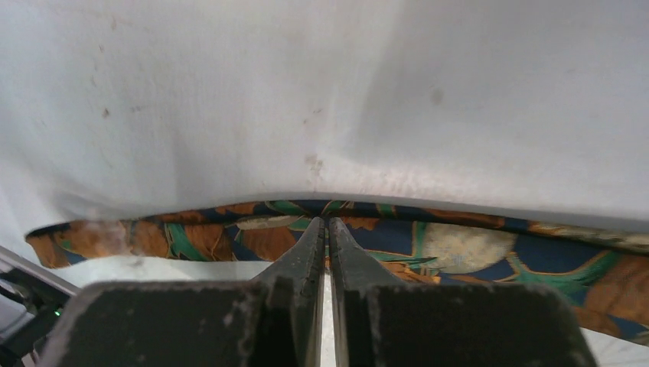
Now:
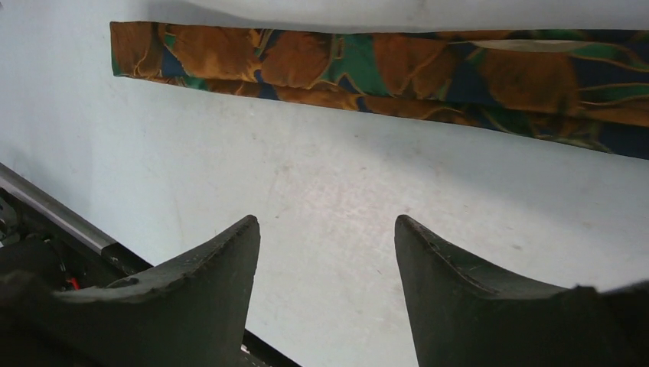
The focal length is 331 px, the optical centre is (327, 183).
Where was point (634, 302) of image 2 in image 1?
on the gripper
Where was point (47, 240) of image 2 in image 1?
[58, 310]
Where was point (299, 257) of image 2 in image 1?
hidden
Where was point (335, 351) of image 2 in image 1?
out of view
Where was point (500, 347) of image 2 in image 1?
on the gripper
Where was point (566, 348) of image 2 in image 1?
on the gripper
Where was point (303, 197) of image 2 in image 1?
hidden
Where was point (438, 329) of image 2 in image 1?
on the gripper
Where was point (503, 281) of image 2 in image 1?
on the gripper
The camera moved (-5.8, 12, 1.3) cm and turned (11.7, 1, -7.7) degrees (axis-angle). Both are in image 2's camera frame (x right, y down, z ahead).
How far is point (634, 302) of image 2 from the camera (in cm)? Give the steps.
Same point in image 1: it moves with the camera, so can't triangulate
Estimated depth ≈ 3.6 cm
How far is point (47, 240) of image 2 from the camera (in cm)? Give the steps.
Same point in image 1: (58, 310)
Lens distortion: small
With the camera's turn undone = (58, 310) rotated by (-11.7, -1, 7.7) degrees = (0, 354)
Parallax in y = 354 - 240 = 114 px
Pixels from centre = 354 - 183 = 171 px
Depth = (focal length * move down - pixels from centre * move ahead) / parallax = (331 * 12 - 171 * 1.3) / 114 = (3972 - 222.3) / 114 = 3749.7 / 114 = 32.9 cm
